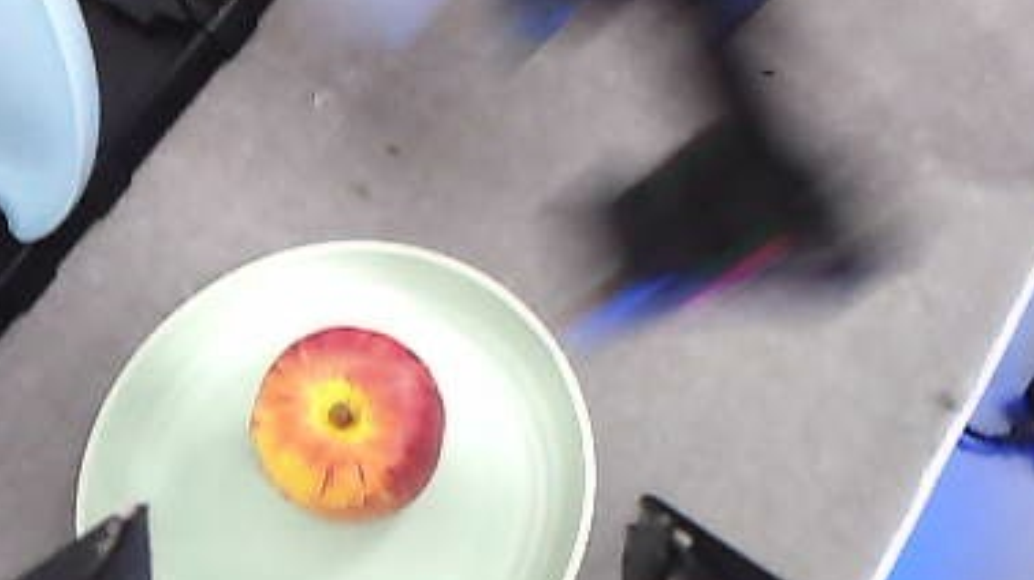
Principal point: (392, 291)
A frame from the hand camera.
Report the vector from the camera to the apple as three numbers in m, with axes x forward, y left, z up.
(0.450, 0.015, -0.043)

